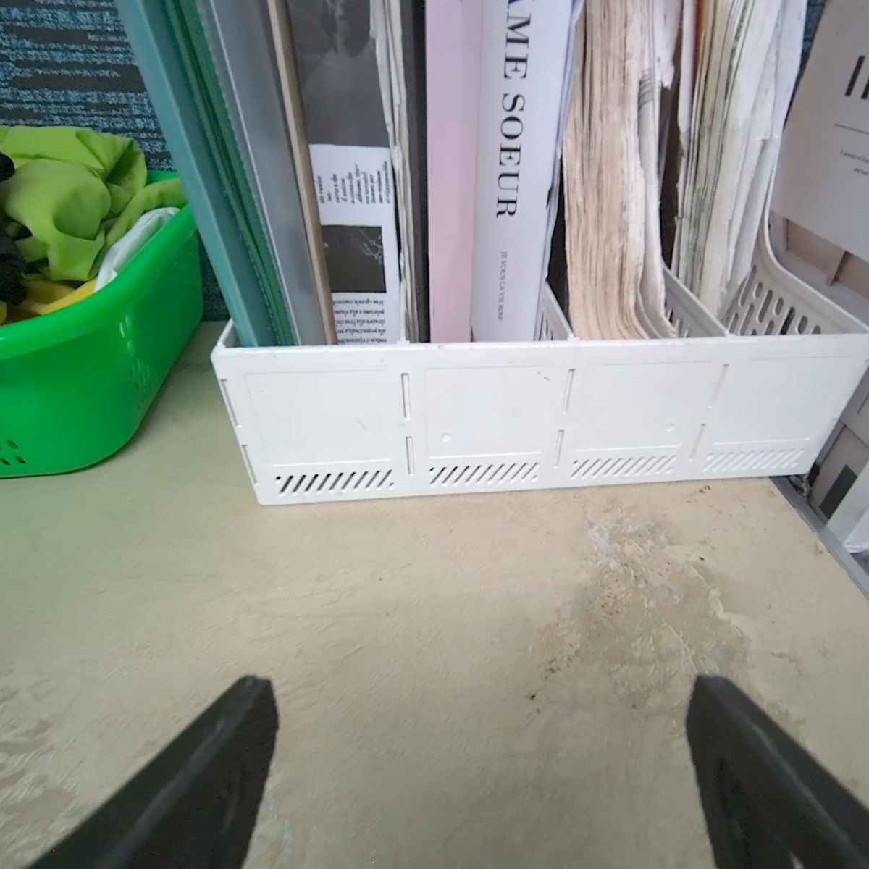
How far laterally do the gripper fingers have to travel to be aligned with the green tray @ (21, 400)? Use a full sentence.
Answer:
Measured sideways from the fingers, the position of the green tray @ (21, 400) is 8.7 inches left.
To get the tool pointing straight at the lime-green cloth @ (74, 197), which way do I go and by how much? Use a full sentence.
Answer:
Centering the claw on the lime-green cloth @ (74, 197) means moving it 8.8 inches left and 3.0 inches up.
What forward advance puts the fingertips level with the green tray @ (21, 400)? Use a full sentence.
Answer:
Along the tool axis, the green tray @ (21, 400) sits beyond the tool tip by 5.8 inches.
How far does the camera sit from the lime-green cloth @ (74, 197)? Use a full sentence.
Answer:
Along the camera's viewing axis, the lime-green cloth @ (74, 197) is 10.3 inches out.
